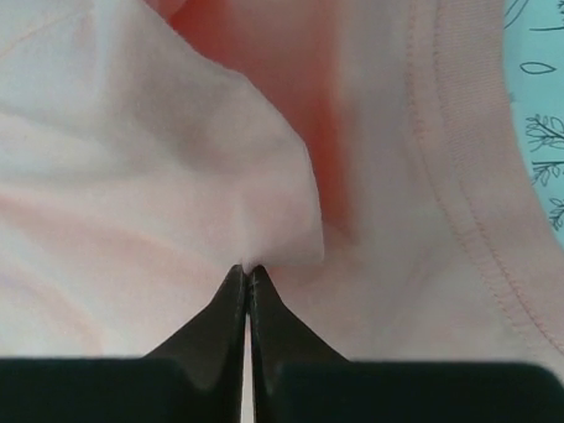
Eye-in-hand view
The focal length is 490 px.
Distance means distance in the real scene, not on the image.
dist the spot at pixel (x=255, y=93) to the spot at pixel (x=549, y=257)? They're about 109 mm apart.
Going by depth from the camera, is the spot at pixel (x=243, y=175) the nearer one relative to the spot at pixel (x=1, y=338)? Yes.
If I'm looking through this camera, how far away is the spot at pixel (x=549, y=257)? Estimated at 162 mm.
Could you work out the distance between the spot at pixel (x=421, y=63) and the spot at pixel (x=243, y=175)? About 62 mm.
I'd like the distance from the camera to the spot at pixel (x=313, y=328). About 182 mm from the camera.
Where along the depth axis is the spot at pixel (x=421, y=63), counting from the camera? 142 mm or so.
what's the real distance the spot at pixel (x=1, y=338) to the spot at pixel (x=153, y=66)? Just about 164 mm.
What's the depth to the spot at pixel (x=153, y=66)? Close to 131 mm.
